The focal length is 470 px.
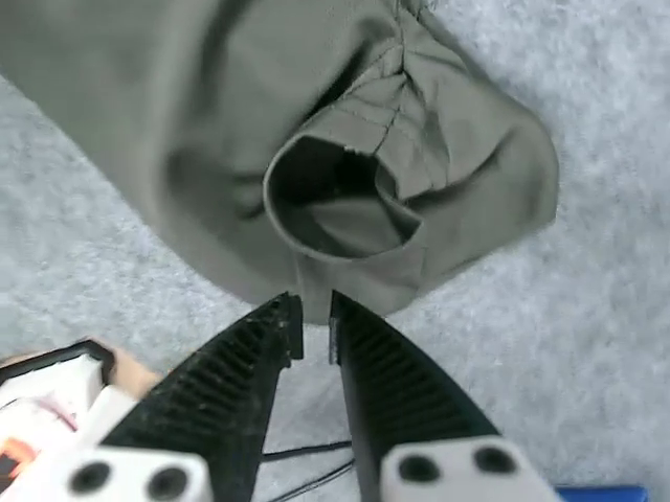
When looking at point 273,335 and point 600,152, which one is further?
point 600,152

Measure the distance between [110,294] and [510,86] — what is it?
19.2 centimetres

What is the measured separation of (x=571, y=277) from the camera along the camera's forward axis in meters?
0.210

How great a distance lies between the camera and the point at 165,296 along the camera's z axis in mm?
221

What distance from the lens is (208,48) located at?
0.562 feet

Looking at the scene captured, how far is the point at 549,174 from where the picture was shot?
0.174 metres

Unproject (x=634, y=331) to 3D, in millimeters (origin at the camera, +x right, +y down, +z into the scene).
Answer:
(142, 40, 222)

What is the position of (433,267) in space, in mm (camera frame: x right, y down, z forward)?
(43, 9, 196)

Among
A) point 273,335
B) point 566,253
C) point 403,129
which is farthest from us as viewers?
point 566,253

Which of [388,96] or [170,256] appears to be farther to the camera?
[170,256]

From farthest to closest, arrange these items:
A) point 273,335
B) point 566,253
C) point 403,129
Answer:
1. point 566,253
2. point 403,129
3. point 273,335

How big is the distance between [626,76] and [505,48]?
4.6 centimetres

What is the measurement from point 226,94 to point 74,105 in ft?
0.196

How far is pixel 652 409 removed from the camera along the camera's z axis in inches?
9.54

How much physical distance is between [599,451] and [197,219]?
241 millimetres

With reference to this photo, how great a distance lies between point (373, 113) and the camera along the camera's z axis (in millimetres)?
166

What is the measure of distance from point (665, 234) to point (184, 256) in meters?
0.204

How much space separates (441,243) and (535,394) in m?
0.109

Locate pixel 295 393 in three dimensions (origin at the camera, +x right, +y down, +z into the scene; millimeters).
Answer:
(-17, 76, 243)

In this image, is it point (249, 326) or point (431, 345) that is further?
point (431, 345)

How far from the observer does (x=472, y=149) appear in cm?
16.7

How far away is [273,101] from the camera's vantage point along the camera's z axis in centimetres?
17.8

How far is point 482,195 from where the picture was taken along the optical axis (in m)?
0.181
